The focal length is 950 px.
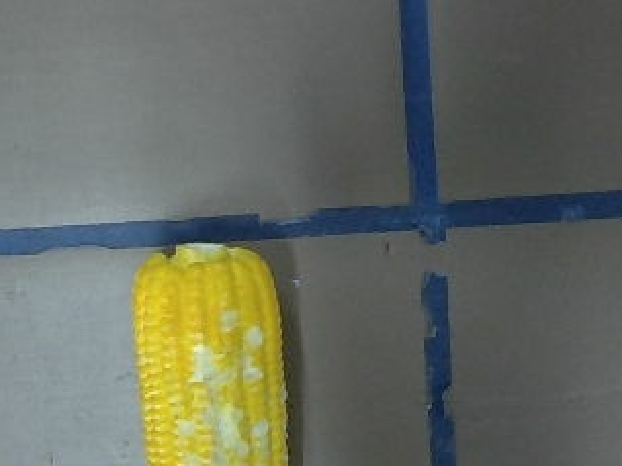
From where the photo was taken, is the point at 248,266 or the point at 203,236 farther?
the point at 203,236

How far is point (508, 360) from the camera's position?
363 millimetres

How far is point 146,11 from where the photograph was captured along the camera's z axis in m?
0.34

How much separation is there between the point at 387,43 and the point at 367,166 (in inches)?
1.77

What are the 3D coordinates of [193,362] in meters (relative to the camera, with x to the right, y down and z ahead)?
(-0.039, 0.043, 0.314)

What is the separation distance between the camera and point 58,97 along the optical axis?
0.34m

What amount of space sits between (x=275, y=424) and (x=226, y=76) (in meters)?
0.13

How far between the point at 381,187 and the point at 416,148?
1.9 cm

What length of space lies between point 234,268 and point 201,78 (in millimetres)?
75

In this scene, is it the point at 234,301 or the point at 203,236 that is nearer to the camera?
the point at 234,301

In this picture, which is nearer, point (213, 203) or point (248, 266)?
point (248, 266)

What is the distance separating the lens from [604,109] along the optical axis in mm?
349

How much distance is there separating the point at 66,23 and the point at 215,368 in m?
0.14

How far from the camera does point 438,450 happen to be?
0.37 m

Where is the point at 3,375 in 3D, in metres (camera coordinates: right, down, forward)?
(-0.118, 0.055, 0.360)

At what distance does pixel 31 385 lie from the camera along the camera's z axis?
0.36 meters

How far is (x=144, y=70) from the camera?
0.34m

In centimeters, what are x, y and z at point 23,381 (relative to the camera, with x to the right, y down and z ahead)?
(-11.0, 5.7, 36.0)

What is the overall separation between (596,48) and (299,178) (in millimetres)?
116

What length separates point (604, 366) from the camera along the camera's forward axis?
0.36 meters

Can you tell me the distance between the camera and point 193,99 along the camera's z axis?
346mm
